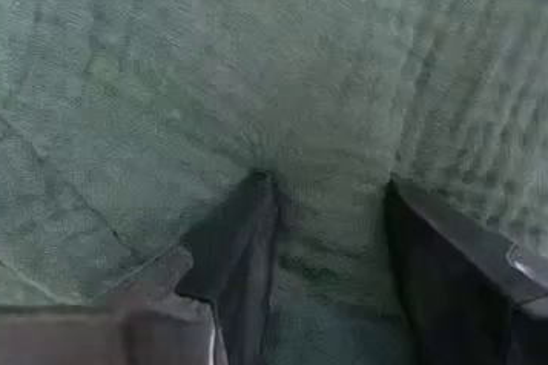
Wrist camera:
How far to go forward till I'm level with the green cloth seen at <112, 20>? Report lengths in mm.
10 mm
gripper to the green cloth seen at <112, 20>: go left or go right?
left
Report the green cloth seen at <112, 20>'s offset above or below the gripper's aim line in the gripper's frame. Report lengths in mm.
39 mm up
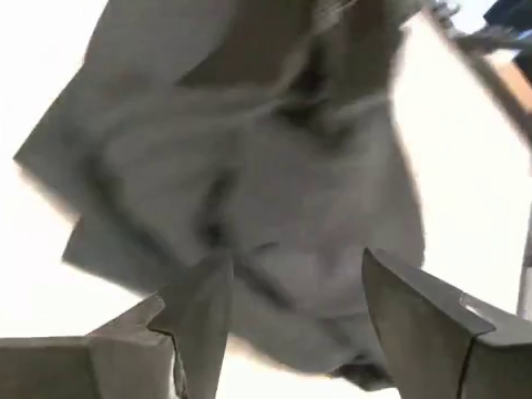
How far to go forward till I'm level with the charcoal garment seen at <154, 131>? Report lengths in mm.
128 mm
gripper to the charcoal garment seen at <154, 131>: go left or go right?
left
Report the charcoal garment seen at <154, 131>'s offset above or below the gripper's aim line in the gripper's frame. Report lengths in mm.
21 mm up
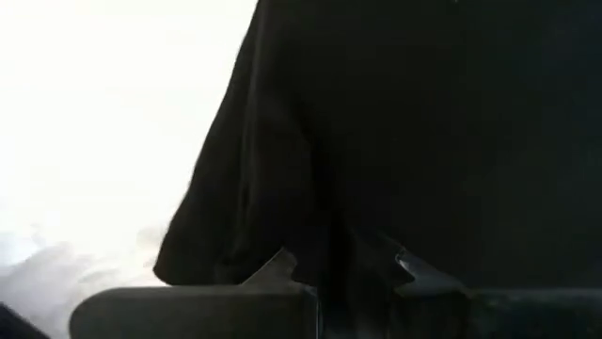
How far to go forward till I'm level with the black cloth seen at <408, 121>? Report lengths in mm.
30 mm
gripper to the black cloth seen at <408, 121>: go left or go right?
right
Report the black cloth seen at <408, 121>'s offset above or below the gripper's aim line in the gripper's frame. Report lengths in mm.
32 mm up
